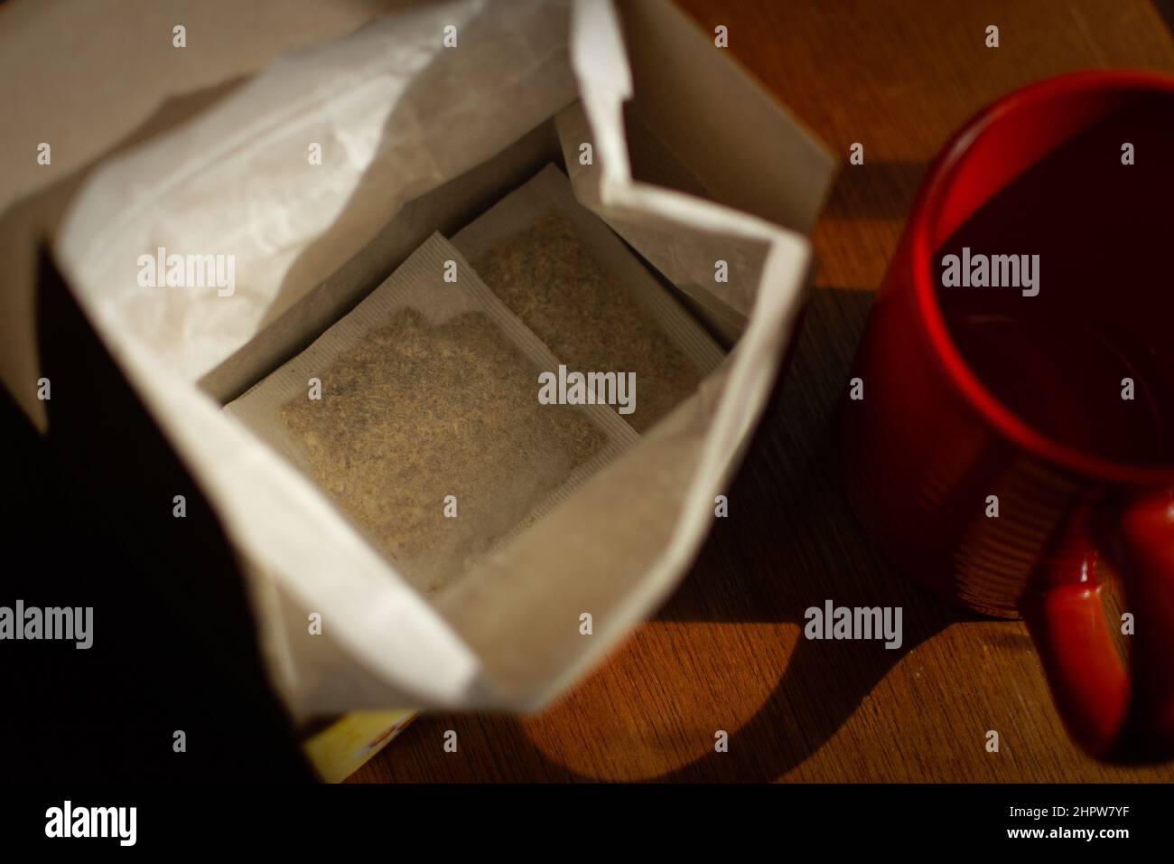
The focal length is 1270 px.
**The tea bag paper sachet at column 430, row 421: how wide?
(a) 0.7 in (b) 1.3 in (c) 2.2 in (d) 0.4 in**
c

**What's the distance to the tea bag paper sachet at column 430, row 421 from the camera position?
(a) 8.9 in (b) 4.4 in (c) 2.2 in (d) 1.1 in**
a

